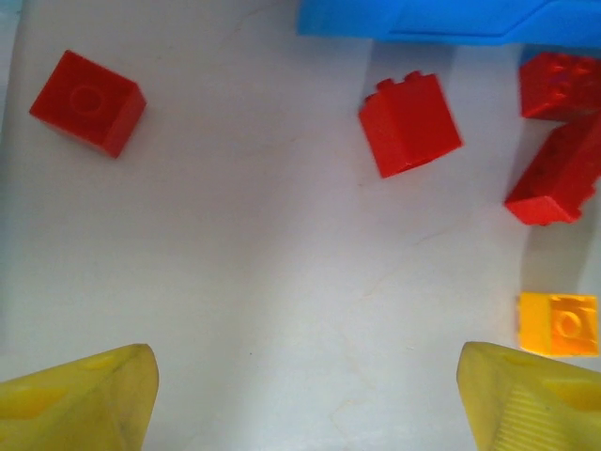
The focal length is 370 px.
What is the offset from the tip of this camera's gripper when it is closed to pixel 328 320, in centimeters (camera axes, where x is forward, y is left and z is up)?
(9.3, -1.2, -1.4)

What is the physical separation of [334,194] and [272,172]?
3.4cm

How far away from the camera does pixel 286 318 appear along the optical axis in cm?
18.3

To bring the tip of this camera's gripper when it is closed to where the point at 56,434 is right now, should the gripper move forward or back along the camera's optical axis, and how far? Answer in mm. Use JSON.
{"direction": "back", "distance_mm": 34}

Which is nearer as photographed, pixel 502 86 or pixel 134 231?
pixel 134 231

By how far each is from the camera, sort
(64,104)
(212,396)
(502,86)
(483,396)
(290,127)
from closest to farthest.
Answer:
(483,396) < (64,104) < (212,396) < (290,127) < (502,86)

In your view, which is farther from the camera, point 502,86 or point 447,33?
point 502,86

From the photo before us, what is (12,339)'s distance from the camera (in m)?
0.158

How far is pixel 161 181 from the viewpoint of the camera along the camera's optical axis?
17.7 cm

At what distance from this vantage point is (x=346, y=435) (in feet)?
0.599

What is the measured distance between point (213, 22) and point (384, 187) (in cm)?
12.5

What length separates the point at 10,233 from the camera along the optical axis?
0.533 feet

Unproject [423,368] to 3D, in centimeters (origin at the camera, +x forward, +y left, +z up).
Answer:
(19.4, -6.5, -7.6)

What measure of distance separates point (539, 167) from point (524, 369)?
0.173 m

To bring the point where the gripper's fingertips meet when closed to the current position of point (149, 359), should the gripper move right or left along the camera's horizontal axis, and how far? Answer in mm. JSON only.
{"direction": "left", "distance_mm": 39}

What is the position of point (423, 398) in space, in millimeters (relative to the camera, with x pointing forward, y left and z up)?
(192, -64, -91)

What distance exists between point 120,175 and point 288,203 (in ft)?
0.267

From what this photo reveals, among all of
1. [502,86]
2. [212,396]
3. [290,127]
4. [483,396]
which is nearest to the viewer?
[483,396]

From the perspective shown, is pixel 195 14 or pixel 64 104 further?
pixel 195 14

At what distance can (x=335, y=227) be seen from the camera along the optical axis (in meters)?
0.192

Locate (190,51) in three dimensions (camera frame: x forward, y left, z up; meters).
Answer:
(0.187, 0.056, 0.088)

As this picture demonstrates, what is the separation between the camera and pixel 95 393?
2.72 inches

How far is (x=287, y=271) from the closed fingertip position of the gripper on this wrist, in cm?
9.3

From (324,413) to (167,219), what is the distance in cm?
12.2

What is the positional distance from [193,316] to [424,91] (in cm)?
15.3

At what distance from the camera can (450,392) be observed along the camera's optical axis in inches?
7.70

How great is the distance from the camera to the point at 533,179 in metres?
0.204
